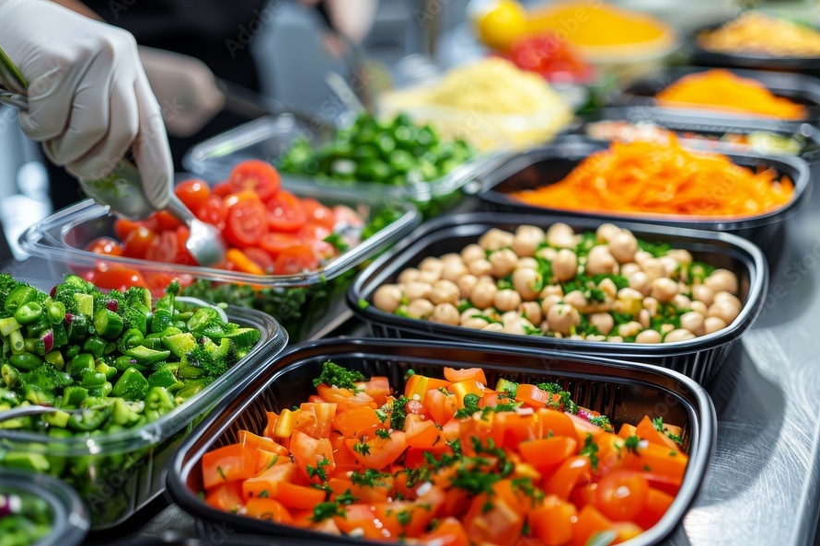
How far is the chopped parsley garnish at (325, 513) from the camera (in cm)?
127.2
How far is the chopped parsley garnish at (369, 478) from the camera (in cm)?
135.3
